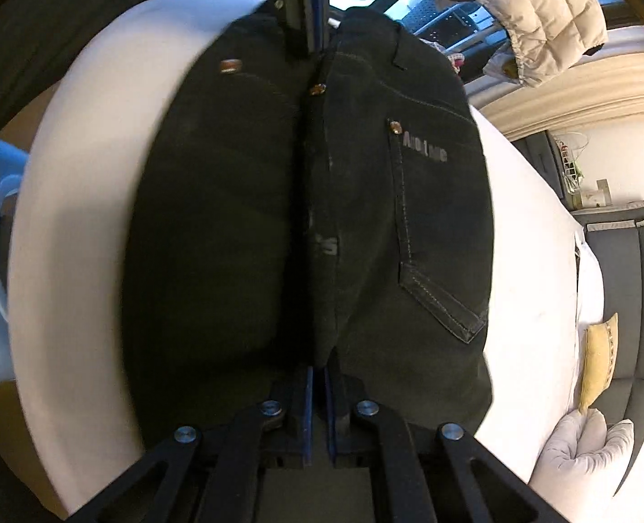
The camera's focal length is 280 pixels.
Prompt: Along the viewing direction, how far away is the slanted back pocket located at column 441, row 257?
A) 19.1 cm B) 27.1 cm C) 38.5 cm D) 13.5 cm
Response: A

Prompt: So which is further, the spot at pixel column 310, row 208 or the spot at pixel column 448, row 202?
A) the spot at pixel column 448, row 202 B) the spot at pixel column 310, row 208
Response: A

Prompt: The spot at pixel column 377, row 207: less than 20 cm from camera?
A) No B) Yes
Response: B

